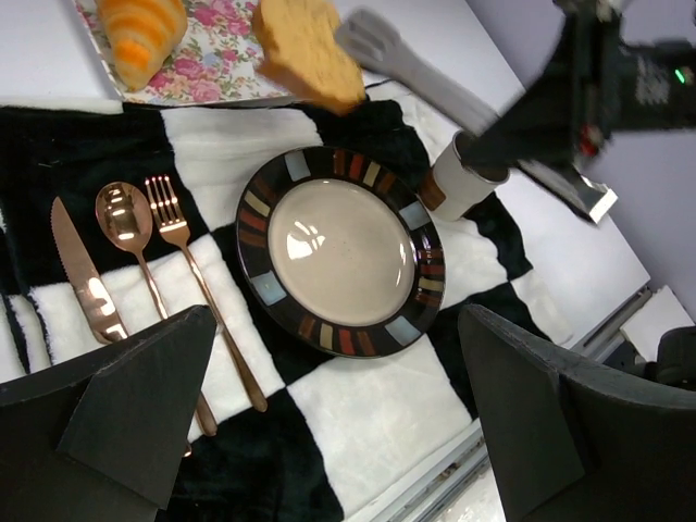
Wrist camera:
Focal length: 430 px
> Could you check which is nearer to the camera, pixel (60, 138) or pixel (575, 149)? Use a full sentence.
Comparing pixel (60, 138) and pixel (575, 149), the smaller distance from the camera belongs to pixel (575, 149).
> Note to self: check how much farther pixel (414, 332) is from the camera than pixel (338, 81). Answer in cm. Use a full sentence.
The camera's distance to pixel (414, 332) is greater than its distance to pixel (338, 81) by 6.8 centimetres.
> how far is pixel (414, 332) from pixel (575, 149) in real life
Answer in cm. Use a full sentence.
Pixel (575, 149) and pixel (414, 332) sit about 20.7 centimetres from each other.
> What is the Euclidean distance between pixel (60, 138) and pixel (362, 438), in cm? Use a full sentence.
The distance of pixel (60, 138) from pixel (362, 438) is about 34.5 centimetres.
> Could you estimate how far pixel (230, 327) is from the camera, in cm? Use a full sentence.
Pixel (230, 327) appears at a camera distance of 34.4 centimetres.
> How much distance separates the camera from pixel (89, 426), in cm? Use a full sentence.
The picture puts pixel (89, 426) at a depth of 7.8 centimetres.
